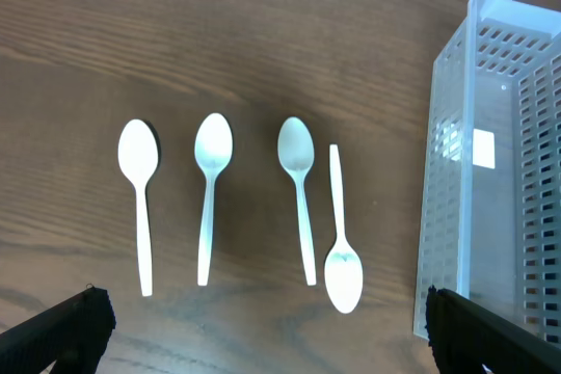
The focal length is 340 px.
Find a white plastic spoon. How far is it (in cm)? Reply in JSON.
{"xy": [136, 150], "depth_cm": 33.1}
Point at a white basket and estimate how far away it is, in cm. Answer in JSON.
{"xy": [508, 232], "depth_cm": 35.1}
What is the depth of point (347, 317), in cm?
31.3
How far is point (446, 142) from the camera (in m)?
0.33
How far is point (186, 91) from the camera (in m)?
0.36
